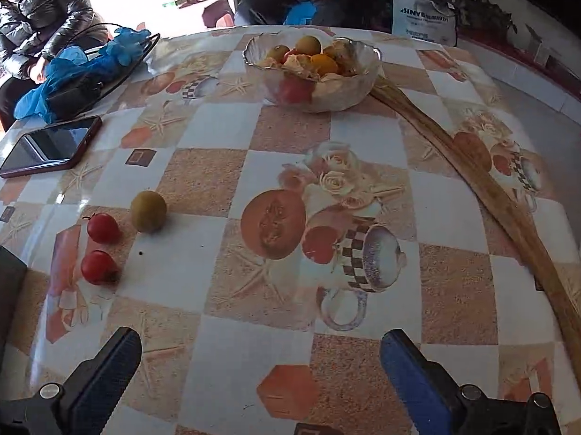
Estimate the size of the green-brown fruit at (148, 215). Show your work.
True span ~ 3.0 cm
Endpoints: (148, 189), (148, 234)
Span in pixels = 234 - 189 = 45 px
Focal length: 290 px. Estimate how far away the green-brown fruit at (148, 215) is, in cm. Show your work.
Distance from the camera = focal length * true span / span in pixels = 290 * 3.0 / 45 = 19.3 cm
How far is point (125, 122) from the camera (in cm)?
25.9
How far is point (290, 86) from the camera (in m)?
0.20
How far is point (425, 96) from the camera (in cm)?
24.5
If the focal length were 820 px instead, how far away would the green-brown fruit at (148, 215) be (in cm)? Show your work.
Distance from the camera = focal length * true span / span in pixels = 820 * 3.0 / 45 = 54.7 cm
